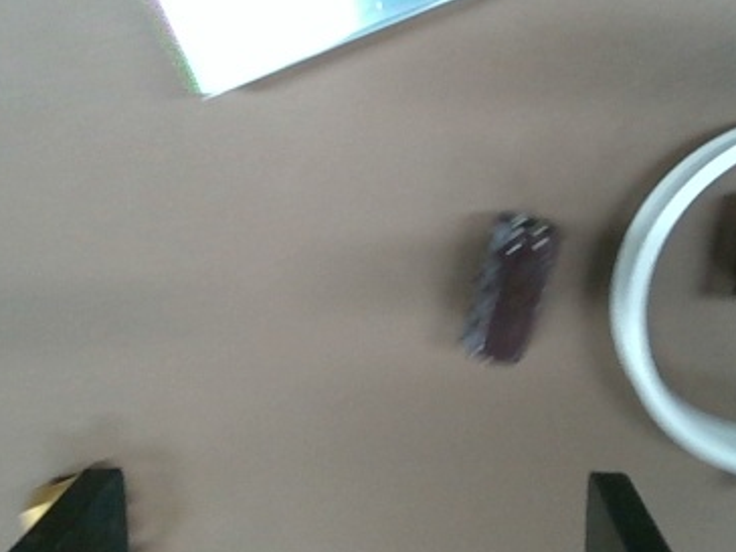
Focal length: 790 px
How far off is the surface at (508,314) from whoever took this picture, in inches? 13.2
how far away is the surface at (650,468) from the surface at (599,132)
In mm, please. 169
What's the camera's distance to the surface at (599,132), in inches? 13.1
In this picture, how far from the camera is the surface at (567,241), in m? 0.350
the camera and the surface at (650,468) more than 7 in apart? Yes
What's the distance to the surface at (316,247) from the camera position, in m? 0.357
